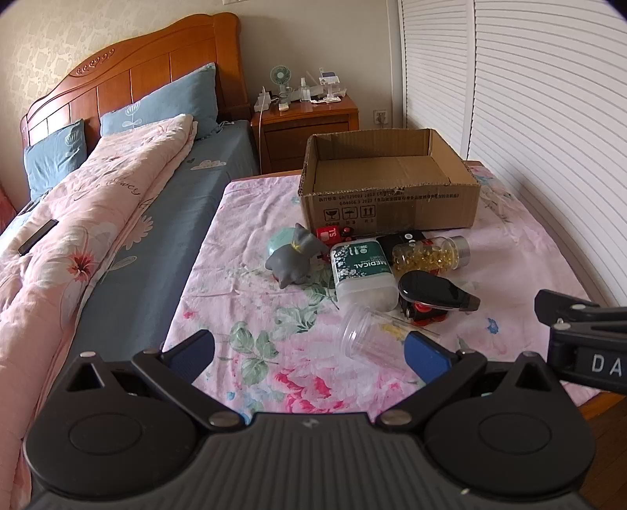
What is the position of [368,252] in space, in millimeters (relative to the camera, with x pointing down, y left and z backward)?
(-13, -66, -327)

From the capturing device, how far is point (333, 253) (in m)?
0.340

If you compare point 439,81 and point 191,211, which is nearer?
point 191,211

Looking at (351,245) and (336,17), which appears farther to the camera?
(336,17)

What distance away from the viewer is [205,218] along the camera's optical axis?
0.708m

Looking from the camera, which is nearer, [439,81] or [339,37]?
[439,81]

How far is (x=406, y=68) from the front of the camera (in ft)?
4.014

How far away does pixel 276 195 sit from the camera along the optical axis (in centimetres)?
52.5

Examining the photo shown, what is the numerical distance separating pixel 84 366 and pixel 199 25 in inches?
63.20

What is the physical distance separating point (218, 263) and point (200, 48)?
4.299 ft

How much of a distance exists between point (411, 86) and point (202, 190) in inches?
46.63

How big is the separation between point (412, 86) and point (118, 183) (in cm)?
137.7

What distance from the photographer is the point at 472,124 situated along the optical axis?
0.751 metres

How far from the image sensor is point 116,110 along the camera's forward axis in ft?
3.849

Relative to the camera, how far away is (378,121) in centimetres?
152.6

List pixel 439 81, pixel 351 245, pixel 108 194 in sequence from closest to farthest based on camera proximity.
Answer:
pixel 351 245 < pixel 108 194 < pixel 439 81

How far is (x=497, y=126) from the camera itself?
0.615 m

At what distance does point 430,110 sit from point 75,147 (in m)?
1.898

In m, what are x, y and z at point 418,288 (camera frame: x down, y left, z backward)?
(0.025, -0.108, -0.278)

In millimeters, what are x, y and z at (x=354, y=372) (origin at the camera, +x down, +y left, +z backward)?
(105, -43, -268)

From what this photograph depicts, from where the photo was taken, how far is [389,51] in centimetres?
123.3

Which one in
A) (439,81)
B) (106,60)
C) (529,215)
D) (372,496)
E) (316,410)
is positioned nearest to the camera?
(372,496)

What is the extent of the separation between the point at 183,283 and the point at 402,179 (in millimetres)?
453
